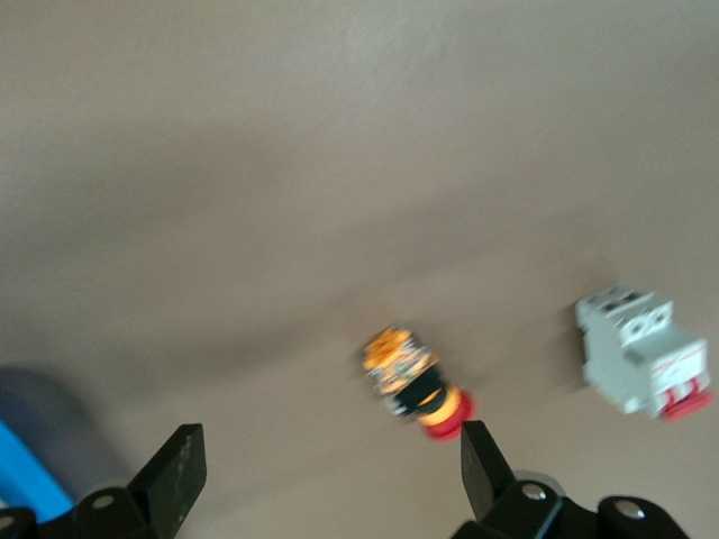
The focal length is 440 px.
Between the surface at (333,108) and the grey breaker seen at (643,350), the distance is 237 millimetres.
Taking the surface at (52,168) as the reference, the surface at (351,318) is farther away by 64 millimetres.
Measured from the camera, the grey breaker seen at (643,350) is 268 millimetres away.
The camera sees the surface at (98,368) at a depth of 245 millimetres.
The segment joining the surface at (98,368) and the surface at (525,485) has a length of 235 millimetres.
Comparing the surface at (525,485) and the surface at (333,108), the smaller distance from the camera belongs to the surface at (525,485).
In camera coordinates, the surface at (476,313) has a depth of 292 millimetres.
